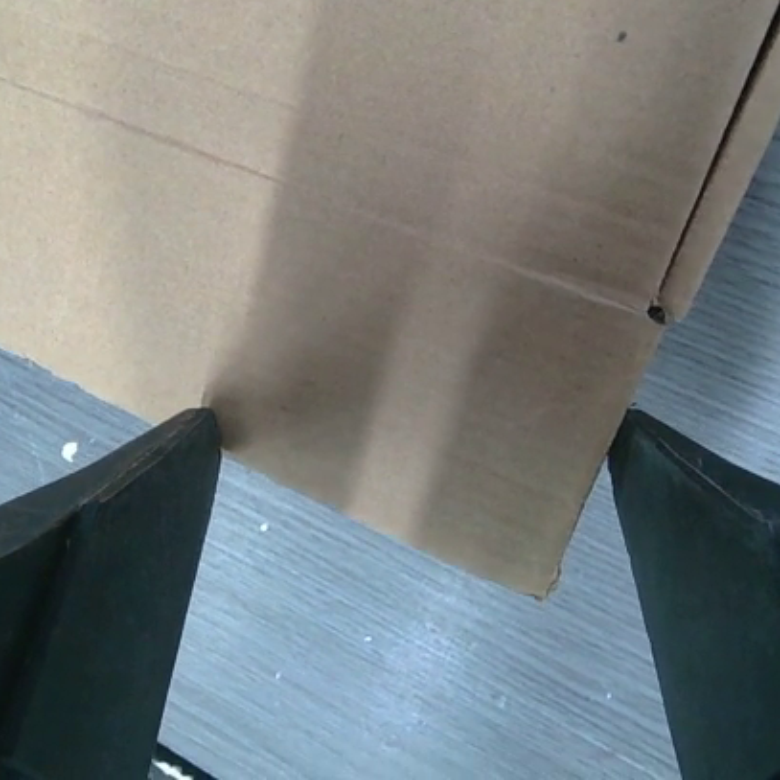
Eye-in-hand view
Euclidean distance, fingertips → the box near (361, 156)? Roughly 2.1 inches.
